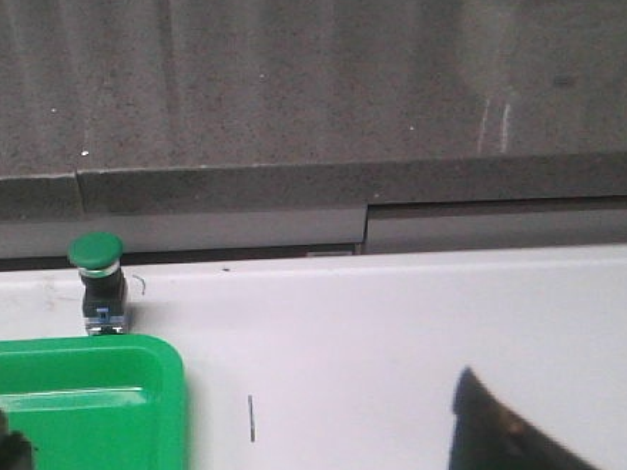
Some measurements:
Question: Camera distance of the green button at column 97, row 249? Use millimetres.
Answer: Roughly 487 millimetres from the viewpoint.

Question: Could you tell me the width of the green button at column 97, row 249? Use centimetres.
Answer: I'd say 3.6 centimetres.

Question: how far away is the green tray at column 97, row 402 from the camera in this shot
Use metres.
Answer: Close to 0.473 metres.

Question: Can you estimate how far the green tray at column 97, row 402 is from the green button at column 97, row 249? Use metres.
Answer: Around 0.104 metres, point to point.

